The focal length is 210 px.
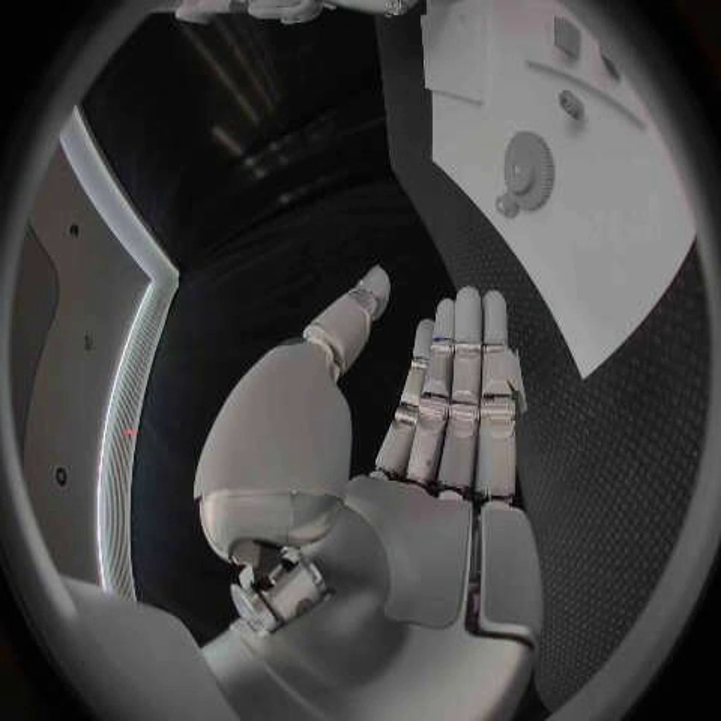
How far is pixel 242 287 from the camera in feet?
3.19

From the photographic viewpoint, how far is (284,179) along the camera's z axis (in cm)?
97.7

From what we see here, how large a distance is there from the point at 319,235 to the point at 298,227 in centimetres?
18.4

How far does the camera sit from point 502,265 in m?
0.23

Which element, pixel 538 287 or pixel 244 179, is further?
pixel 244 179

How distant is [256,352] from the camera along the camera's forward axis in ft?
2.61

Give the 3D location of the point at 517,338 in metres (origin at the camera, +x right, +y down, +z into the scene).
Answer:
(0.208, -0.025, 0.230)

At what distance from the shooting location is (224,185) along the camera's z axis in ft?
2.87

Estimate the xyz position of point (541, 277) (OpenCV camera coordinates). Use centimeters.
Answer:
(18.5, -7.0, 15.8)

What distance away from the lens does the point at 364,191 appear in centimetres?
112.0

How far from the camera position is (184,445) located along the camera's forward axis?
0.68 meters

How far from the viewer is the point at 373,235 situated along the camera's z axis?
947 millimetres

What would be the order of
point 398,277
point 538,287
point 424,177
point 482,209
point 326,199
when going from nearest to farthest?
point 538,287 → point 482,209 → point 424,177 → point 398,277 → point 326,199

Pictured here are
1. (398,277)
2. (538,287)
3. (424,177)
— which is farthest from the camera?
(398,277)

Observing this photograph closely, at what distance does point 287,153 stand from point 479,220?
1.14 meters

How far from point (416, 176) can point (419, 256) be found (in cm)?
41.4

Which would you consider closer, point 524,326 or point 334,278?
point 524,326

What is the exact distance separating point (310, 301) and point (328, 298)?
0.273 ft

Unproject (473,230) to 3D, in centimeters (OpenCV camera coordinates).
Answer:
(17.9, -17.0, 27.7)

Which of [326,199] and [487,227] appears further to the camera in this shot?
[326,199]

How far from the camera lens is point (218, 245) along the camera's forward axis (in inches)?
45.09

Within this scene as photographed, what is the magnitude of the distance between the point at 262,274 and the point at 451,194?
978 mm

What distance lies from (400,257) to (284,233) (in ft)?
2.34
